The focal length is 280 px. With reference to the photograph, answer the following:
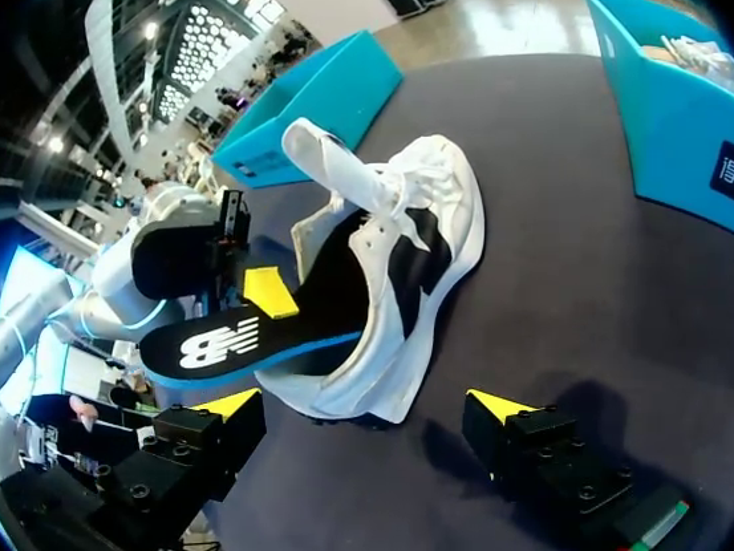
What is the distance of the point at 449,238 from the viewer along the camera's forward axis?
0.209m

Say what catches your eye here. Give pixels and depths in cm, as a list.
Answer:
- shoe [413,258]: 19.3 cm

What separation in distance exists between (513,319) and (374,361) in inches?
4.52

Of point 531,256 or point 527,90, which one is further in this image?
point 527,90

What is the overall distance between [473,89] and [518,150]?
17.7 centimetres

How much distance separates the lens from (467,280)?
0.770 feet

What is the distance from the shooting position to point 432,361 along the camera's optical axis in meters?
0.222

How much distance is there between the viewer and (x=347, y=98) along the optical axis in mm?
403

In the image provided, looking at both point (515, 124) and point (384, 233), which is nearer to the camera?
point (384, 233)

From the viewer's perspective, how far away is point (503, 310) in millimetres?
205

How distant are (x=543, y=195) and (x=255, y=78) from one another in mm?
7631

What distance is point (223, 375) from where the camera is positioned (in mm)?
109

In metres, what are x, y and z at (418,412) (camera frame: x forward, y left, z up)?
(0.208, -0.043, -0.112)

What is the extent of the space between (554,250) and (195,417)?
0.845 feet

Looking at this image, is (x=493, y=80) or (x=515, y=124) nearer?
(x=515, y=124)

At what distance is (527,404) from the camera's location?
16.3cm

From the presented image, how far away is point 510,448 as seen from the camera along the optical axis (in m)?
0.064

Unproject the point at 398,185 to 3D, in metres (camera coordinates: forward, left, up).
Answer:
(0.192, -0.023, 0.065)
